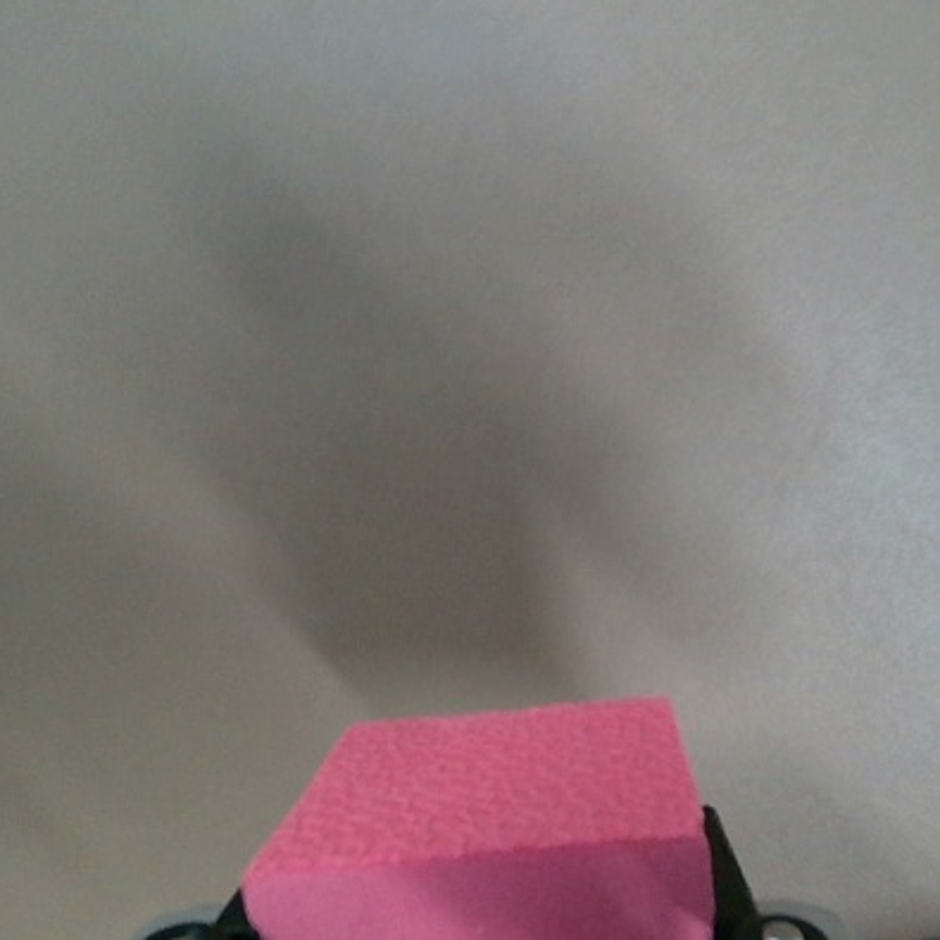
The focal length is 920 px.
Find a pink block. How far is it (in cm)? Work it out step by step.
Location: (479, 895)
Endpoints: (250, 916), (710, 880)
Apparent span = sqrt((710 - 250)^2 + (916 - 880)^2) = 461 px
Actual span ≈ 6.0 cm
Depth = focal length * actual span / apparent span = 920 * 6.0 / 461 = 12.0 cm
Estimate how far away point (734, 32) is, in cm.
22.4
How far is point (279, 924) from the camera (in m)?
0.117
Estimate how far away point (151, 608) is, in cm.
27.6
